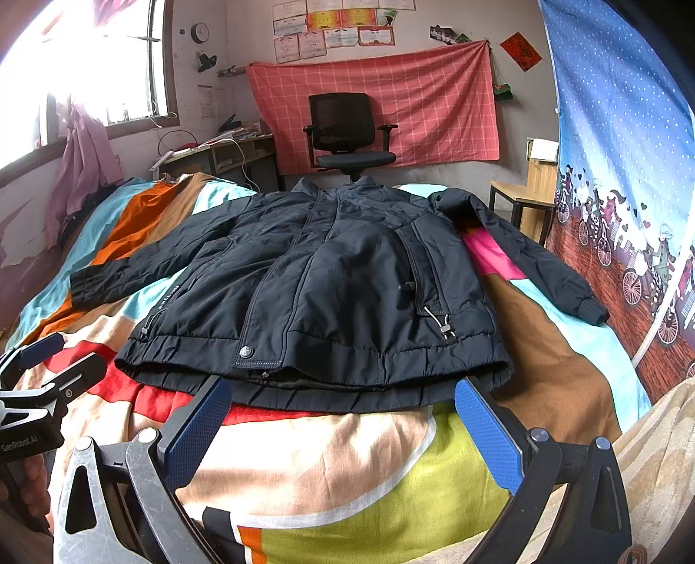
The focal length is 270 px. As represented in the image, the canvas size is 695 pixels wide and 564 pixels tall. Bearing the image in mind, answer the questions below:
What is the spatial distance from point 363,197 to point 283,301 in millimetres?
435

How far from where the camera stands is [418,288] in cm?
31.8

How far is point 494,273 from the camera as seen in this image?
0.39 m

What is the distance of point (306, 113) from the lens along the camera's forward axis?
1655 millimetres

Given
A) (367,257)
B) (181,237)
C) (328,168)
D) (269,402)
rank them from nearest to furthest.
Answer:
1. (269,402)
2. (367,257)
3. (181,237)
4. (328,168)

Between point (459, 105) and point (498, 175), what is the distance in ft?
2.27

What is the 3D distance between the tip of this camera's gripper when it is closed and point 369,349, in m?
0.14

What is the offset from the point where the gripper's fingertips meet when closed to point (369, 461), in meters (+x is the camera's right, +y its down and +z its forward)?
(0.020, 0.099, 0.066)

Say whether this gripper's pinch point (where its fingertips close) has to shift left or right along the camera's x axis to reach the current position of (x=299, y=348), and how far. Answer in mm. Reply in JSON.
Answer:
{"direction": "left", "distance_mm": 43}

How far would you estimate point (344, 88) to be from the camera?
1536 mm

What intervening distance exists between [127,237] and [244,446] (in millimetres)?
749

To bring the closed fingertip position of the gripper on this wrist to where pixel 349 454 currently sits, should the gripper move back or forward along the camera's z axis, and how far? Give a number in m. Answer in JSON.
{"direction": "forward", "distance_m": 0.068}

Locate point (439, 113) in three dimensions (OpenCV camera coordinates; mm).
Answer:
(745, -1463, 1606)

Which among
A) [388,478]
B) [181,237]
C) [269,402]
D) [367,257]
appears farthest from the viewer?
[181,237]

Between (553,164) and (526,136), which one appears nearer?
(553,164)

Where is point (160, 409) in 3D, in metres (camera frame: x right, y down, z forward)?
(-0.208, 0.124, 0.233)

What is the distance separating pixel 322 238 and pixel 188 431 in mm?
400

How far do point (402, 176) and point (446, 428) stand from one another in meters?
2.13

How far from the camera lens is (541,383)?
0.23 m

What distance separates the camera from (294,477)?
0.575 ft

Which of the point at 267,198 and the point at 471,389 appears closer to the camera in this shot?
the point at 471,389

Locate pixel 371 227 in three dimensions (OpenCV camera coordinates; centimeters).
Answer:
(4.2, -11.1, 39.5)

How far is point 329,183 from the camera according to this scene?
205.1cm

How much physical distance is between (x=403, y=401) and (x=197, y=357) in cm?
22.0

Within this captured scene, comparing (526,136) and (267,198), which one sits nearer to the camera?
(267,198)

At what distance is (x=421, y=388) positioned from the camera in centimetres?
23.7

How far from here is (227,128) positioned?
1.48 m
